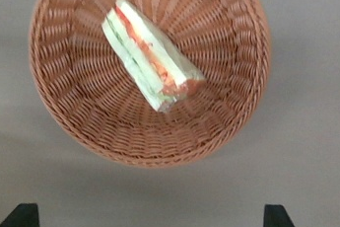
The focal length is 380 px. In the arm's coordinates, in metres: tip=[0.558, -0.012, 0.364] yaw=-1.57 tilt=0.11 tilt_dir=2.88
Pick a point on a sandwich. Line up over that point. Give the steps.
Sandwich: at (151, 55)
Where the gripper would land: (176, 74)
Offset right in the image ≈ -0.029 m
Offset up in the image ≈ 0.015 m
Image right, in the arm's axes = (cos(yaw), sin(yaw)) = (cos(-1.57), sin(-1.57)) = (0.001, -1.000)
Image up, in the arm's axes = (-sin(yaw), cos(yaw)) = (1.000, 0.001)
Move = offset right × image right + offset up × image up = -0.029 × (0.001, -1.000) + 0.015 × (1.000, 0.001) = (0.015, 0.029) m
Goal = tip + move = (0.558, -0.012) + (0.015, 0.029) = (0.573, 0.017) m
Length of the move = √(0.015² + 0.029²) = 0.033 m
Lined up already (within 0.02 m)? 0.033 ≥ 0.02, so no
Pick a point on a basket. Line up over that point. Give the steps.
Basket: at (61, 93)
Where the gripper would land: (176, 74)
Offset right in the image ≈ -0.155 m
Offset up in the image ≈ -0.047 m
Image right, in the arm's axes = (cos(yaw), sin(yaw)) = (cos(-1.57), sin(-1.57)) = (0.001, -1.000)
Image up, in the arm's axes = (-sin(yaw), cos(yaw)) = (1.000, 0.001)
Move = offset right × image right + offset up × image up = -0.155 × (0.001, -1.000) + (-0.047) × (1.000, 0.001) = (-0.047, 0.155) m
Goal = tip + move = (0.558, -0.012) + (-0.047, 0.155) = (0.511, 0.143) m
Length of the move = √((-0.047)² + 0.155²) = 0.162 m
Lined up already (within 0.02 m)? 0.162 ≥ 0.02, so no
